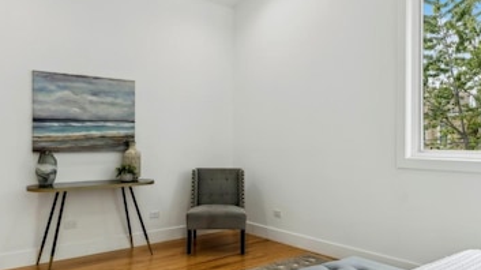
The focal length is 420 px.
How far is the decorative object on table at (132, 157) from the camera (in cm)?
439.8
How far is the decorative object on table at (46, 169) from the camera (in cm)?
385.3
